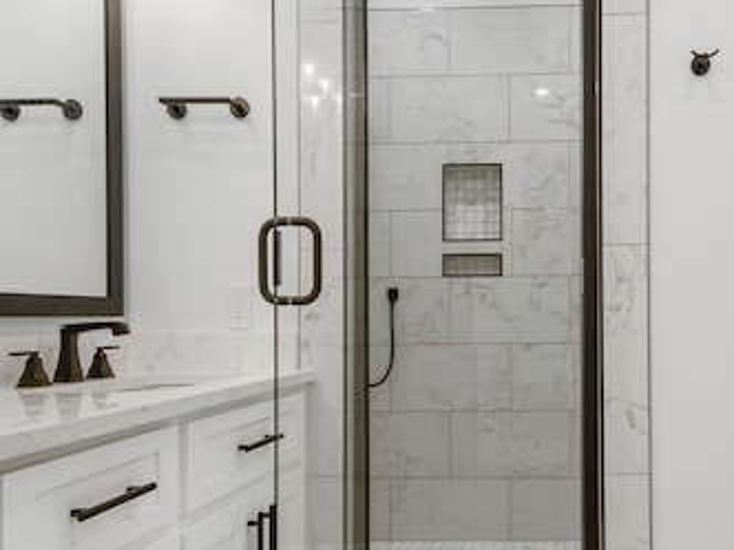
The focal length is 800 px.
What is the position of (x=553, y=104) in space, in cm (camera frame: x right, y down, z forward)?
(73, -66, 307)

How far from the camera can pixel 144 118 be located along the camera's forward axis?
2376mm

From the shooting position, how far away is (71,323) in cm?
209

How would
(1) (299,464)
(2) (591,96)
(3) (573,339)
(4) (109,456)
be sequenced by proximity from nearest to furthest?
(4) (109,456), (1) (299,464), (2) (591,96), (3) (573,339)

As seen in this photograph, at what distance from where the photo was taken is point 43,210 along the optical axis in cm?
199

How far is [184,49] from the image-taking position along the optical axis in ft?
7.80

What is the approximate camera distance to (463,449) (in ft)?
10.2

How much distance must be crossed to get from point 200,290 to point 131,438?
1.06 metres

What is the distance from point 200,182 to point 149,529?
1225mm

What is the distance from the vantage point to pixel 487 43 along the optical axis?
313cm

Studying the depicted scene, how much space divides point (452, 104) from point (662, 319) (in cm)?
145

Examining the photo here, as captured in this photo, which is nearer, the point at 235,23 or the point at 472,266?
the point at 235,23

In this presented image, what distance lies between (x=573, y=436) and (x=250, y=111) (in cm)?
173

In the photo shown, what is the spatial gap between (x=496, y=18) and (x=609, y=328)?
1.59m

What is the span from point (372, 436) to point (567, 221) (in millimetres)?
1122

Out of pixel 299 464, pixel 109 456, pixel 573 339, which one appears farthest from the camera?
pixel 573 339

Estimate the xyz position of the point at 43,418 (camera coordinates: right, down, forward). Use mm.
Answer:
(-449, 201, 1144)

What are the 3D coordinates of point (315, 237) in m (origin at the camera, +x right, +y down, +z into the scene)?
(-0.11, -0.08, 1.82)

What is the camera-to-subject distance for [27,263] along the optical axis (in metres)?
1.94

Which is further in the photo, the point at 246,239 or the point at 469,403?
the point at 469,403

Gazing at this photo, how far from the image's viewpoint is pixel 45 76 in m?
2.03

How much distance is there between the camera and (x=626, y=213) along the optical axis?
2.02m
